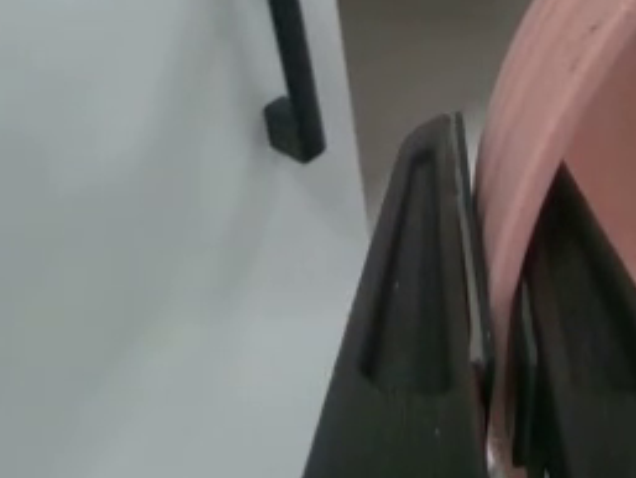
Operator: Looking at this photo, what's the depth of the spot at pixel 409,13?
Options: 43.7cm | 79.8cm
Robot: 79.8cm
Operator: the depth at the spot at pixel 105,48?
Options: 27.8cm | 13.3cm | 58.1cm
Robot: 27.8cm
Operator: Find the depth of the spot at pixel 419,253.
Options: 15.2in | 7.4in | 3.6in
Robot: 3.6in
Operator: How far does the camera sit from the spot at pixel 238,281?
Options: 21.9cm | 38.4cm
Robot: 38.4cm
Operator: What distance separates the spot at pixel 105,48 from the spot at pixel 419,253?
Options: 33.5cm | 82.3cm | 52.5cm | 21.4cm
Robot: 21.4cm
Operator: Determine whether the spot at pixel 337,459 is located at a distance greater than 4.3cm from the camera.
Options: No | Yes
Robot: Yes
